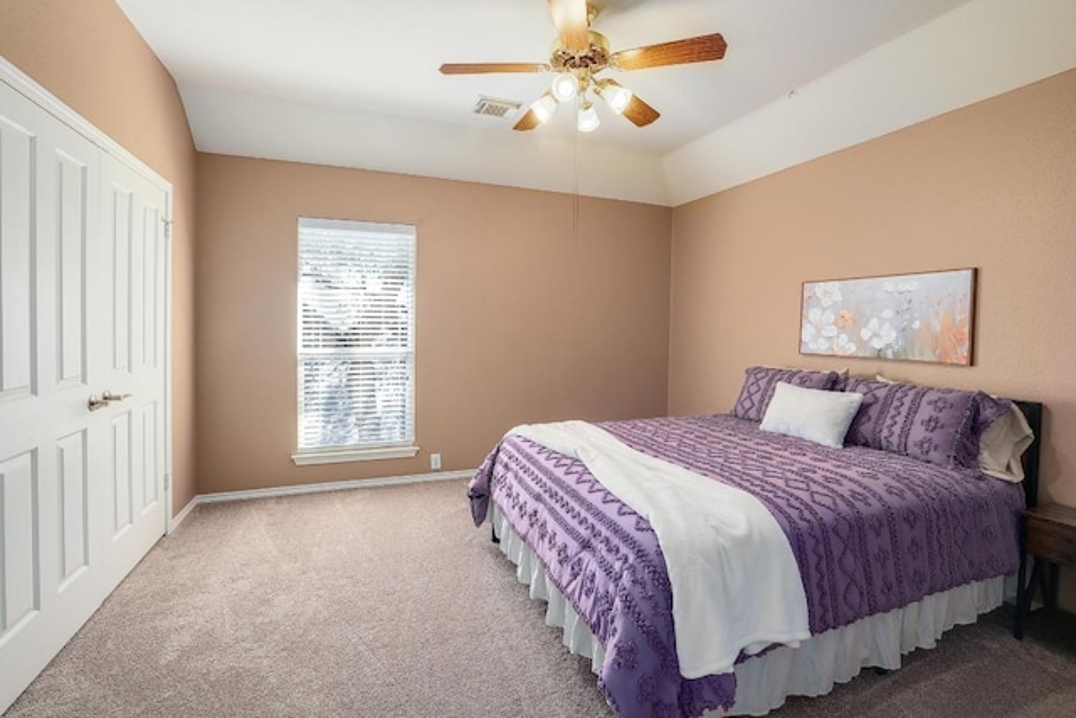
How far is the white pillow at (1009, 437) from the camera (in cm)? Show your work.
Edge pixels: (1010, 401), (1010, 482)
Real span ≈ 39.0 cm
Span in the image = 482 − 401 = 81 px
Focal length ≈ 530 px
Distance = focal length × real span ÷ span in the image = 530 × 39.0 ÷ 81 = 255.2 cm
